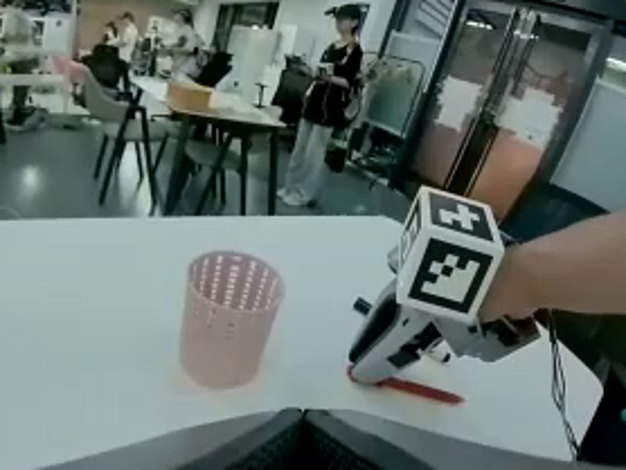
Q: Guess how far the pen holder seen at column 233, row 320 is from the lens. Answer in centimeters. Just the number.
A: 25.3
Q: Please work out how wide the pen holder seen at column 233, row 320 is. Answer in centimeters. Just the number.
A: 7.1
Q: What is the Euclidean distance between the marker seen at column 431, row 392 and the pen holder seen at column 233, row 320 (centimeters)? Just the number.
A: 25.0
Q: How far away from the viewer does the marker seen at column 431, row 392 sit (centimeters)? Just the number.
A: 35.4
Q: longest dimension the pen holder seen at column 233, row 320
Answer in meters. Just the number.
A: 0.123
